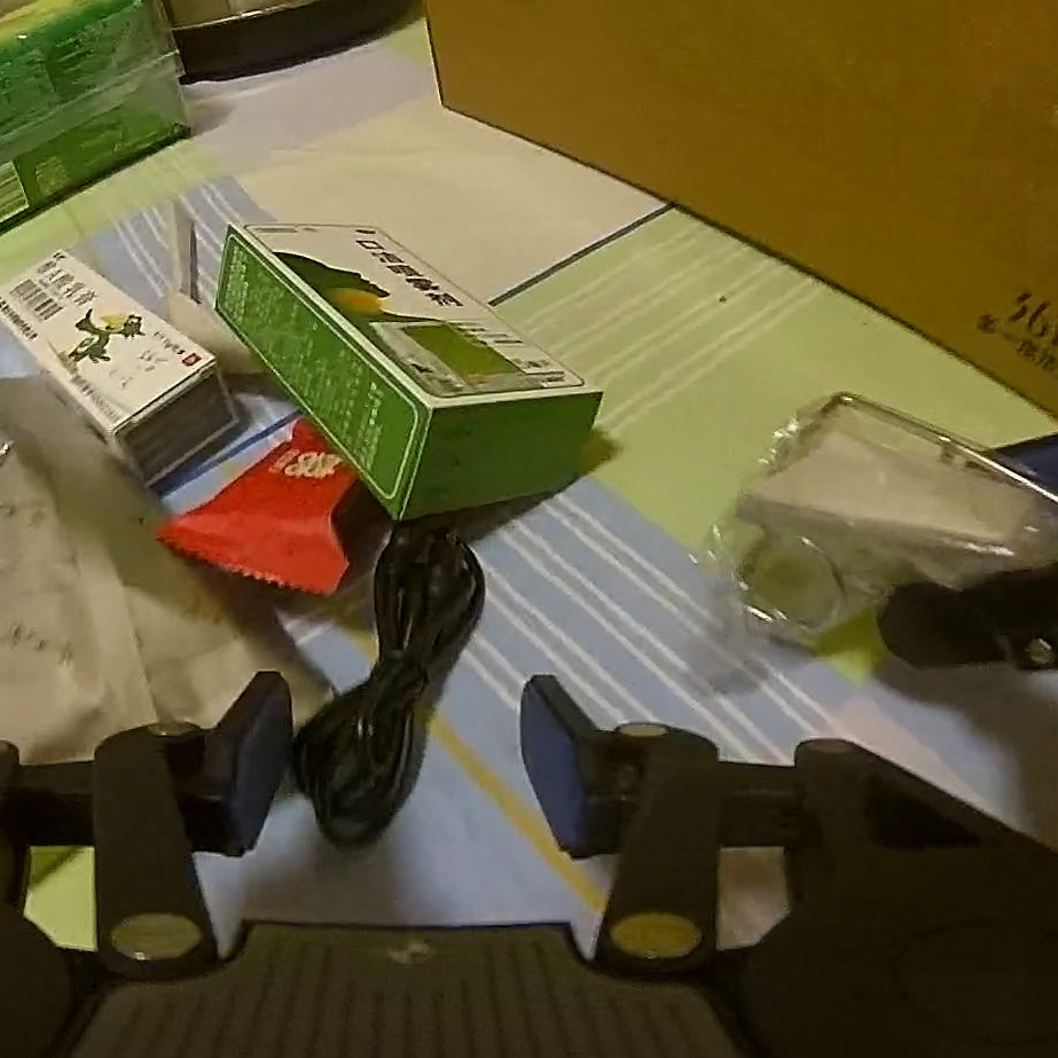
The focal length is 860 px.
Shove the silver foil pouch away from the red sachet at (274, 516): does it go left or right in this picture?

left

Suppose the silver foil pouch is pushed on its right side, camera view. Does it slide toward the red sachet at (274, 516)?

no

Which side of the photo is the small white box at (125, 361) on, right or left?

left

